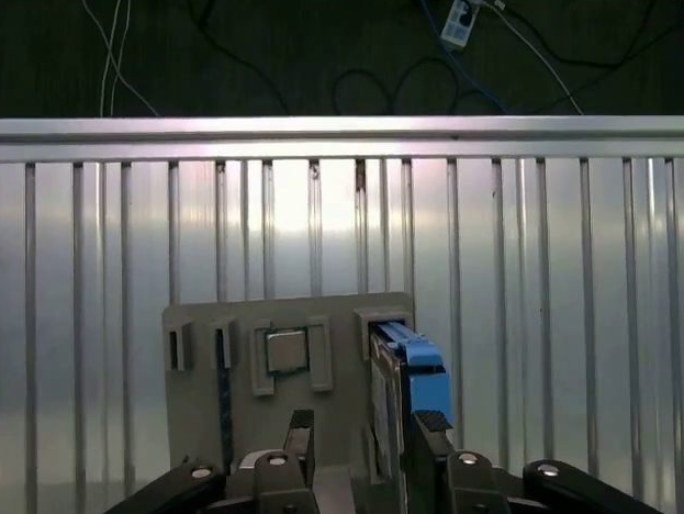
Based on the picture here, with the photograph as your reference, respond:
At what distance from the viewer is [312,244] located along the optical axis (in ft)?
1.24

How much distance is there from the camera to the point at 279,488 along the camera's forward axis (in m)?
0.10

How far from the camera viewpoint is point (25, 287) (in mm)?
360

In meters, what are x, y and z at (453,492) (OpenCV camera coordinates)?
(0.026, 0.054, 0.098)

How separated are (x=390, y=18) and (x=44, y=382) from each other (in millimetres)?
1227

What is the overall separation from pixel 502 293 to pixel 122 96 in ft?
3.93

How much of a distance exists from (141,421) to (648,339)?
447 mm

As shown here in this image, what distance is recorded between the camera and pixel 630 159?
39.2 centimetres

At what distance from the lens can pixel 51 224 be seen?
36.3 cm

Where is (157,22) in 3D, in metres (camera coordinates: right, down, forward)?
(-0.511, -0.650, 1.197)

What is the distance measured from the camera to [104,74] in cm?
119.1

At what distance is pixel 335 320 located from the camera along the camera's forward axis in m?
0.36

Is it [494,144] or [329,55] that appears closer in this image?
[494,144]

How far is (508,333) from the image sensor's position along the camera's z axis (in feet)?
1.24

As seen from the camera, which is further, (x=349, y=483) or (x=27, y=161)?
(x=27, y=161)

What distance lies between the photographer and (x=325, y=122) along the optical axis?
1.233 feet

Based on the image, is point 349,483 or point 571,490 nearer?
point 571,490

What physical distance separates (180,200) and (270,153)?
3.40 inches

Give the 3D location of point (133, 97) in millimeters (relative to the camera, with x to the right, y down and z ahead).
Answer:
(-575, -441, 1191)

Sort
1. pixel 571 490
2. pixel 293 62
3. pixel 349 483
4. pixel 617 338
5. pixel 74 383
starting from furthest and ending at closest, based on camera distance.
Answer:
pixel 293 62, pixel 617 338, pixel 74 383, pixel 349 483, pixel 571 490

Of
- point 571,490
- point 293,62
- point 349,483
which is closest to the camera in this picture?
point 571,490

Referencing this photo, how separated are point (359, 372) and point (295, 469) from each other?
0.870 feet
